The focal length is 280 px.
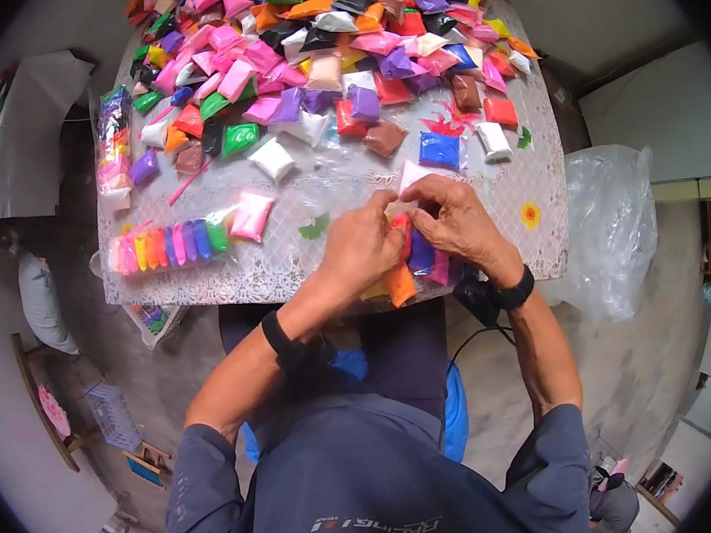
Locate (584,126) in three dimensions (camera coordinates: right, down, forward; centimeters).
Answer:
(123.9, -75.4, 93.4)

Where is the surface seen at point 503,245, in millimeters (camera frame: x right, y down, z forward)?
(160, -23, 266)

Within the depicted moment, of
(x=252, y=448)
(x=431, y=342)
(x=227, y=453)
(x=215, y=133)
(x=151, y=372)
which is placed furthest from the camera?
(x=151, y=372)

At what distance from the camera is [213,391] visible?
249 millimetres

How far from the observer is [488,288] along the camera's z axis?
29.1cm

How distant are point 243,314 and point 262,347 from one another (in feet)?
0.84

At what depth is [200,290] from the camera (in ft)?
1.26

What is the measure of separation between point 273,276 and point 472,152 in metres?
0.36

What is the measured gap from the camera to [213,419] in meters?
0.23

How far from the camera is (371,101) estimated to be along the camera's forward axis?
1.073ft

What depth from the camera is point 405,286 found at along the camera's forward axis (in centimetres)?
37.0

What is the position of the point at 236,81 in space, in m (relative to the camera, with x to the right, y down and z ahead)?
(-0.167, -0.261, 0.295)

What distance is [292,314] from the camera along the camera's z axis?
27.1cm

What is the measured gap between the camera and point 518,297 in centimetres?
25.6

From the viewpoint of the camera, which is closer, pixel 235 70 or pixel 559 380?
pixel 559 380

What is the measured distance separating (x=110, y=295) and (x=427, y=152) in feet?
2.08

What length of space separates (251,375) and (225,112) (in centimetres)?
37.4

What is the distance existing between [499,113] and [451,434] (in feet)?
2.17

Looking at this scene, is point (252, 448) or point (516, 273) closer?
point (516, 273)

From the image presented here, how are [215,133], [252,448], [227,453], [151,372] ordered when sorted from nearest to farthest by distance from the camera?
1. [227,453]
2. [215,133]
3. [252,448]
4. [151,372]

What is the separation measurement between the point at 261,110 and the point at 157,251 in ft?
0.86

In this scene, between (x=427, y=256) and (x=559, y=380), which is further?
(x=427, y=256)

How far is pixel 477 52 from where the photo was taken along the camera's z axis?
32.5cm
